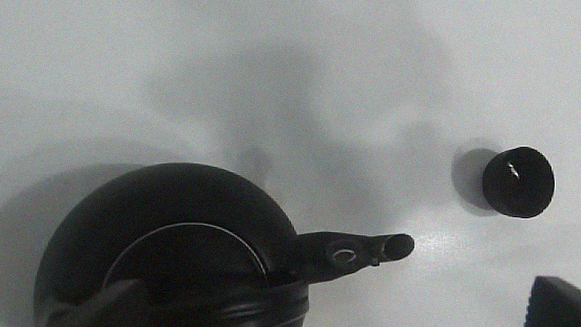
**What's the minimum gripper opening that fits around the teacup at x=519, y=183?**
4.4 centimetres wide.

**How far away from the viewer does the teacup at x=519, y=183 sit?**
Looks like 41.2 centimetres.

